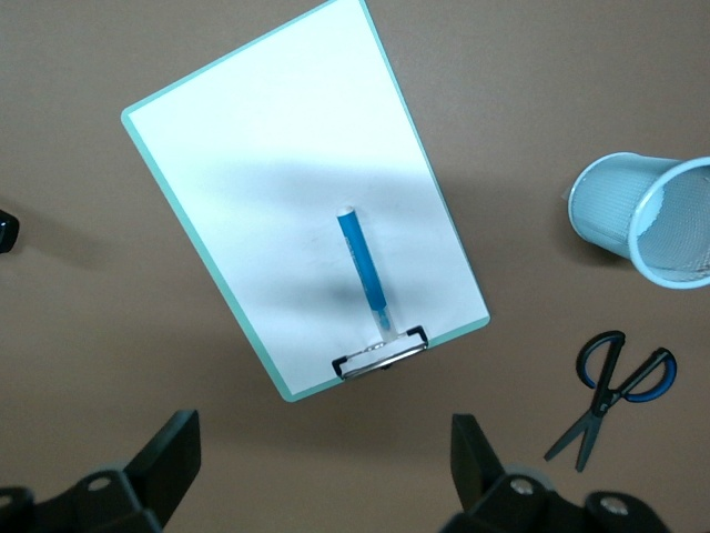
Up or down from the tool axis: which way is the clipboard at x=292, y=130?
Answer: Up.
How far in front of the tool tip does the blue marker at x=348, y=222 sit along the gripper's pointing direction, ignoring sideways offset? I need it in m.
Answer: ~0.216 meters.
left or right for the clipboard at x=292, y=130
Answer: Left.
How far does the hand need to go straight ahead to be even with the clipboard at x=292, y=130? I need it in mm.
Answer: ~218 millimeters.
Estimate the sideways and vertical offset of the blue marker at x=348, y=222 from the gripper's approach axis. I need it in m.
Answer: Right 0.005 meters, up 0.075 meters.
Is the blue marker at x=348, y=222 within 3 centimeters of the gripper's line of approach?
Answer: No.
